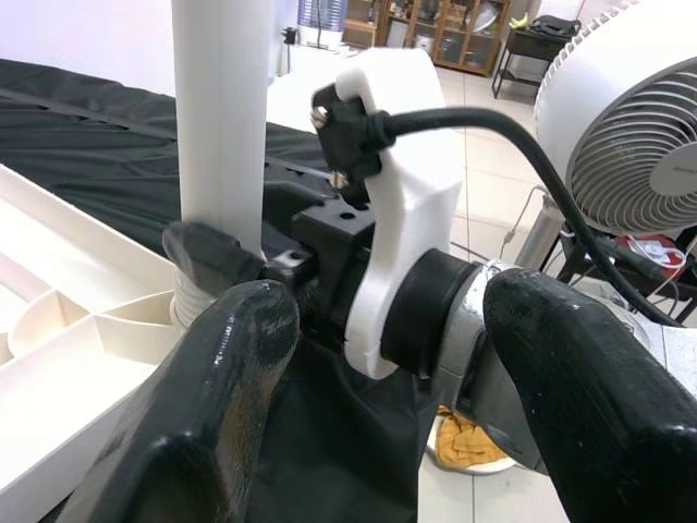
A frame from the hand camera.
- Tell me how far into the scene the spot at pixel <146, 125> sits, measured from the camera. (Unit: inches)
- 18.4 in or so.
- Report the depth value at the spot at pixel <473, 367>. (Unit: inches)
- That's 5.9 in.
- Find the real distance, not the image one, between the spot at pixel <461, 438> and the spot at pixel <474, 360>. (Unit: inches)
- That's roughly 33.9 in.
